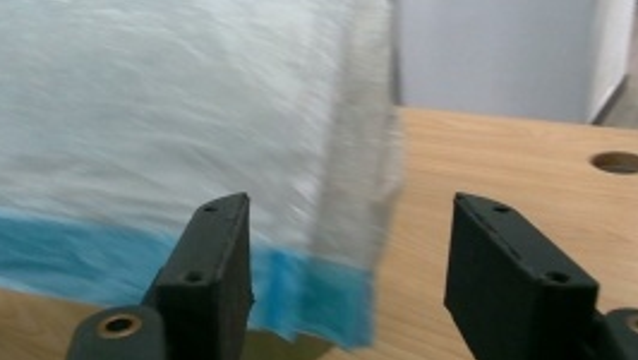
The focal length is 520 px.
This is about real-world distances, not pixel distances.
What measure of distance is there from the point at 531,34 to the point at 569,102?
0.878ft

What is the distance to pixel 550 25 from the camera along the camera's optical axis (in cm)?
174.3

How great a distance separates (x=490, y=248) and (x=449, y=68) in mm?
1984

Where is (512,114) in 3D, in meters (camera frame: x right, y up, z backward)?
(0.701, 0.238, -1.928)

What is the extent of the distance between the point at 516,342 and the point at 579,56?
1.910 metres

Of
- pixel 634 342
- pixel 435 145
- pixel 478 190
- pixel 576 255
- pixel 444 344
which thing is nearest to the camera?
pixel 634 342

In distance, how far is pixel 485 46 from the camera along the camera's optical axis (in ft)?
6.133

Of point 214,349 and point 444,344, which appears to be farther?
point 444,344

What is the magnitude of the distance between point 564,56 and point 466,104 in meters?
0.370

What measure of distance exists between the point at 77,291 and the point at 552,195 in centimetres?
39.1

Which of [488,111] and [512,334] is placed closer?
[512,334]

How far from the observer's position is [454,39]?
1.911 meters

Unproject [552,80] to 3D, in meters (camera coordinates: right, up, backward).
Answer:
(0.798, 0.338, -1.817)

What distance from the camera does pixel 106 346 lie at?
0.205 feet

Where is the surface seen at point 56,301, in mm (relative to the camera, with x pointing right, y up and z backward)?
(-203, -94, -392)

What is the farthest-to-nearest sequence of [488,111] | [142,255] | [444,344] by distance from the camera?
[488,111] > [444,344] > [142,255]

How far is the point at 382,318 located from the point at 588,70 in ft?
5.626

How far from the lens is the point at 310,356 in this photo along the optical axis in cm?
30.3

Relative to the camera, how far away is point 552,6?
1.713 meters

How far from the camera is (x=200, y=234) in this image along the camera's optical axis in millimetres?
87

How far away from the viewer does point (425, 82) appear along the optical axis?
2041 millimetres

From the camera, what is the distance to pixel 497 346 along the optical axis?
0.266 ft

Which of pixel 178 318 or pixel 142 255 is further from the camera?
pixel 142 255
